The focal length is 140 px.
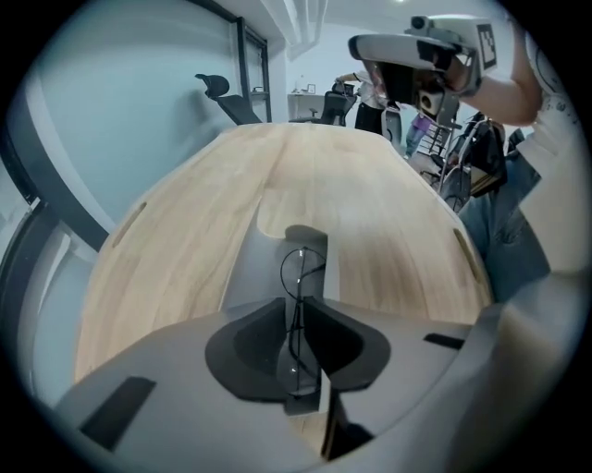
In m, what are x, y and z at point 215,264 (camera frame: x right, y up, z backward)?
(-0.090, -0.035, -0.144)

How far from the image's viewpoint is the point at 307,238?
0.16 meters

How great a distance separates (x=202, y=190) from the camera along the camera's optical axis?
234 millimetres

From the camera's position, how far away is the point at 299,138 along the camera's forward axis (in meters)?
0.41

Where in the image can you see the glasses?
[294,276]

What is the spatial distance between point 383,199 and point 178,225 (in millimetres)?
342

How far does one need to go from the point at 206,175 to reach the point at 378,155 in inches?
18.32

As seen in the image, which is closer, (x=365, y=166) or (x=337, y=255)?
(x=337, y=255)

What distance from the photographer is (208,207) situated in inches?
8.01

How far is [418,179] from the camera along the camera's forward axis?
0.907 feet

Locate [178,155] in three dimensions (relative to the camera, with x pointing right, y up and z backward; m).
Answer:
(-0.669, 0.453, -0.603)

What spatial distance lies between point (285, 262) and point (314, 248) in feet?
0.12

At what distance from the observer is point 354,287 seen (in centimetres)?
12.9

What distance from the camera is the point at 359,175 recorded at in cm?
26.4

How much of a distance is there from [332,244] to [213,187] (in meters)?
0.24

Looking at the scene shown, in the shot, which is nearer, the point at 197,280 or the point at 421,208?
the point at 197,280

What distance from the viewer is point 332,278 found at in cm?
13.0

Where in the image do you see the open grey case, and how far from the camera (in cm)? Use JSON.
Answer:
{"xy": [252, 262], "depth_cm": 14.8}

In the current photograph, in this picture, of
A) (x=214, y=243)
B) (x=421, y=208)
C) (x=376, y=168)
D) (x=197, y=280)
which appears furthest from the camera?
(x=376, y=168)
